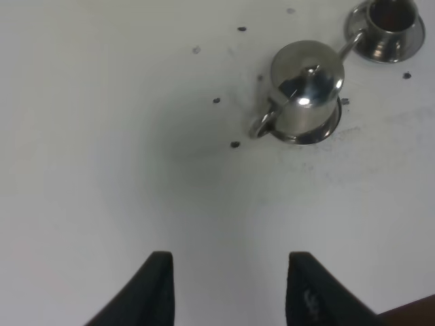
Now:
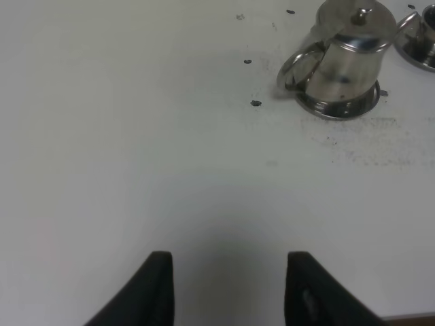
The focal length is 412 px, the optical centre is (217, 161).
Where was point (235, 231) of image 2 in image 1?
[248, 277]
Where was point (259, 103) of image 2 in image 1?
[238, 143]
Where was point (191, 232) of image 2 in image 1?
[213, 288]
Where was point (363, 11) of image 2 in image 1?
[311, 71]
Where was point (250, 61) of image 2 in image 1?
[218, 99]
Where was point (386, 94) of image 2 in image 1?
[347, 102]
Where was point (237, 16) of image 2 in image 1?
[193, 50]
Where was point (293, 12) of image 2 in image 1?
[245, 28]
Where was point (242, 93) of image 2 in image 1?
[221, 137]
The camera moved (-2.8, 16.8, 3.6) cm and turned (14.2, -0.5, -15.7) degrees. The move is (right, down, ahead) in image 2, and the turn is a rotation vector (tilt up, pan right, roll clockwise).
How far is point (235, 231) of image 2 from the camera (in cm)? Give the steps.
Same point in image 1: (248, 277)
Lens distortion: small
Corrected for the turn = (248, 277) rotated by (-14.2, 0.5, 15.7) degrees = (204, 402)
Disparity in y = 402 - 231 = 171 px
Pixels from centre = 402 - 161 = 241 px
Depth = (focal length × move down - pixels from centre × move ahead) / disparity = (412 × 16.8 - 241 × 3.6) / 171 = (6921.6 - 867.6) / 171 = 6054 / 171 = 35.4 cm
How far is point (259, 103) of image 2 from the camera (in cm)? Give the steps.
Same point in image 1: (238, 143)
Lens distortion: small
Corrected for the turn = (238, 143) rotated by (-14.2, 0.5, 15.7) degrees = (232, 252)
Disparity in y = 252 - 103 = 149 px
Pixels from centre = 252 - 161 = 91 px
Depth = (focal length × move down - pixels from centre × move ahead) / disparity = (412 × 16.8 - 91 × 3.6) / 149 = (6921.6 - 327.6) / 149 = 6594 / 149 = 44.3 cm
